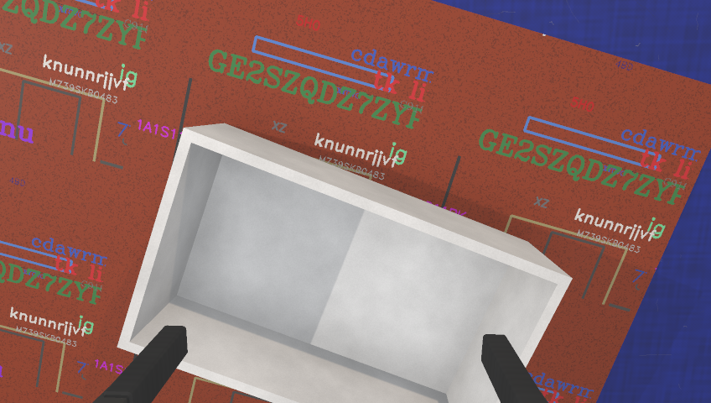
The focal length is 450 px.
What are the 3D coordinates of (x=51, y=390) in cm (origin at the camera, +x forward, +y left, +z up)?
(35.3, 24.0, -14.9)

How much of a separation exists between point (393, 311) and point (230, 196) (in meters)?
0.145

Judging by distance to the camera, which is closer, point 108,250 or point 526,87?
point 526,87

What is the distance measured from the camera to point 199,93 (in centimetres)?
30.3

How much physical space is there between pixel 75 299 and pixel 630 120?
1.369 ft

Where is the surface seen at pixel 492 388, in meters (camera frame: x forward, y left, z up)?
(0.278, -0.085, -0.116)

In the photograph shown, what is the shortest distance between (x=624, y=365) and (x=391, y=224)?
209 millimetres

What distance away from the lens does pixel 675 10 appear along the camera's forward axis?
0.287 meters

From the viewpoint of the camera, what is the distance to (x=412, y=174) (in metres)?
0.311

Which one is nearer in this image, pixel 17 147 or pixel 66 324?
pixel 17 147

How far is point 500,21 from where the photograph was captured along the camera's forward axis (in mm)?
289

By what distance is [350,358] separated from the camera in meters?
0.338

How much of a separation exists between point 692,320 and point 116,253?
0.428 metres

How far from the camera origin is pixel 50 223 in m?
0.324

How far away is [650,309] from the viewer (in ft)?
1.079

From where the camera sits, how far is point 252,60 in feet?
0.977

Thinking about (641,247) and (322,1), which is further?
(641,247)
